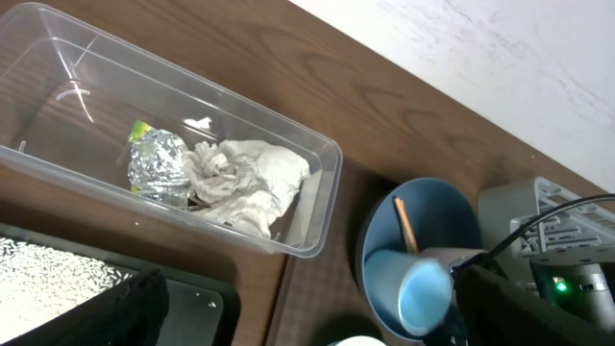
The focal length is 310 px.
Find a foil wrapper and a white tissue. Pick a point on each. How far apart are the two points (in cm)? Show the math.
Foil wrapper: pixel (157, 176), depth ≈ 32.5 cm
White tissue: pixel (246, 174), depth ≈ 35.6 cm
Difference across the image ≈ 8.8 cm
Depth difference = 35.6 - 32.5 = 3.1 cm
Total distance = √(difference across the image² + depth difference²) = √(8.8² + 3.1²) = 9.3 cm
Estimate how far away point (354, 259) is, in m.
0.418
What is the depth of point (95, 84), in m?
0.347
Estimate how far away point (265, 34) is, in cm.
48.4
